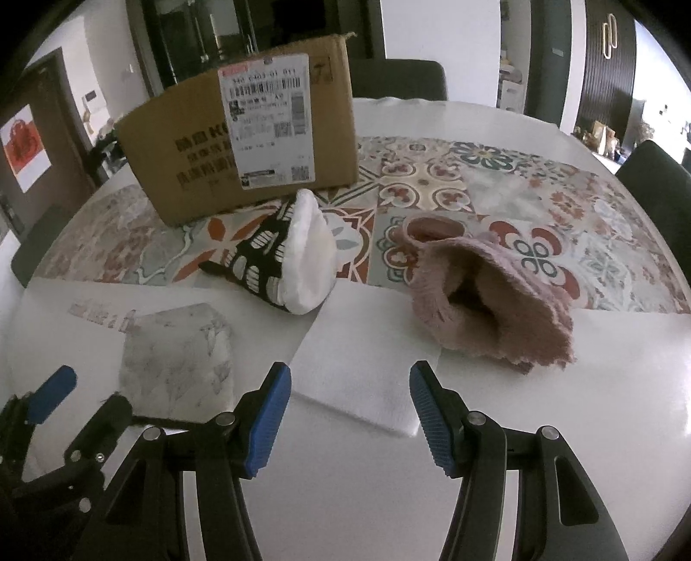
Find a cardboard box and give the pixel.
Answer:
[182,164]

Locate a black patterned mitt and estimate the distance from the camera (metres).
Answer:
(264, 254), 0.152 metres

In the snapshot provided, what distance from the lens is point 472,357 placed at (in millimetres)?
141

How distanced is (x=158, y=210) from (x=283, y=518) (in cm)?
31.3

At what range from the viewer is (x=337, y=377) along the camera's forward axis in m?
0.143

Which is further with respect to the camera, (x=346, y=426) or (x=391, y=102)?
(x=391, y=102)

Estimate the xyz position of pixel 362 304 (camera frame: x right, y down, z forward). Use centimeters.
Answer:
(0.8, 0.5, 17.0)

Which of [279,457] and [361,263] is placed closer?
[279,457]

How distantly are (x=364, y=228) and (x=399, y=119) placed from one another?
0.325 meters

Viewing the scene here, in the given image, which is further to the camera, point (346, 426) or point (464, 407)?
point (346, 426)

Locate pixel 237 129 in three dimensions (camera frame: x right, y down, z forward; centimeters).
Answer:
(-9.8, -14.8, 18.5)

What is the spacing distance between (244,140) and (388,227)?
0.152 meters

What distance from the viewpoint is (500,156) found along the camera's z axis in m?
0.290

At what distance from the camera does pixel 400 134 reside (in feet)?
1.122

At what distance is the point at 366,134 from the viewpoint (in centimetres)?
35.2

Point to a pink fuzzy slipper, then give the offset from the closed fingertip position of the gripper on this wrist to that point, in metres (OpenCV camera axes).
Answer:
(492, 306), offset (0.072, -0.032, -0.007)

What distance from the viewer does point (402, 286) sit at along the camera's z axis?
0.176 m

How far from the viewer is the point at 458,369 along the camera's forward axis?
13.8cm

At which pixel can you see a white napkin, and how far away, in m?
[367,371], 0.143 m

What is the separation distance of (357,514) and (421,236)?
0.183 meters

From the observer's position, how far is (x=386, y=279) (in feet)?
0.594
